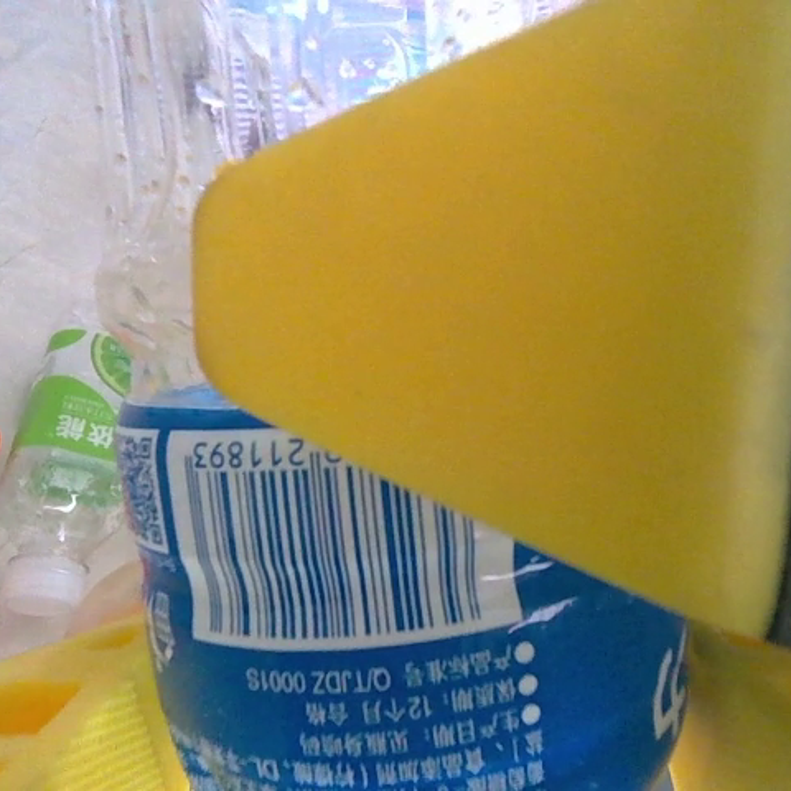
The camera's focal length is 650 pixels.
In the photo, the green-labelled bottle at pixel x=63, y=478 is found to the left of the gripper.
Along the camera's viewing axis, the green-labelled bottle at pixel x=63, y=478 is 29.8 centimeters out.
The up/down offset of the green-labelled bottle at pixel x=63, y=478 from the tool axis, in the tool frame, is 9.2 centimeters down.
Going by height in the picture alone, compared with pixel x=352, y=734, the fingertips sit higher.
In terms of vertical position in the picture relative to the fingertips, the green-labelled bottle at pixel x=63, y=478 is further up.
